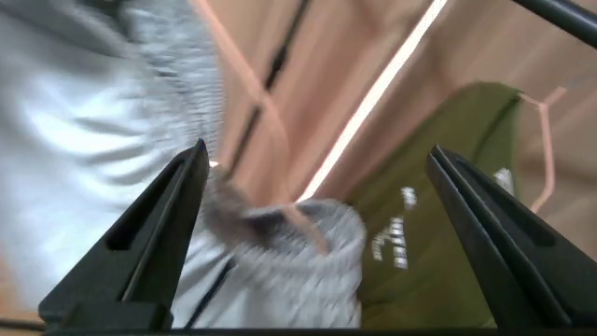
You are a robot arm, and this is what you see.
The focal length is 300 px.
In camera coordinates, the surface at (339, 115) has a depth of 0.705 meters.
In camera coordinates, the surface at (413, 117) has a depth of 0.628 meters.
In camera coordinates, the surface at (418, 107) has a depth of 0.614 meters.
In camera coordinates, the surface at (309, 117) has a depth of 0.755 meters.
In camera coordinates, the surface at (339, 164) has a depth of 0.758 meters.
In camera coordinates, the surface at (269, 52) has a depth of 0.821 meters.
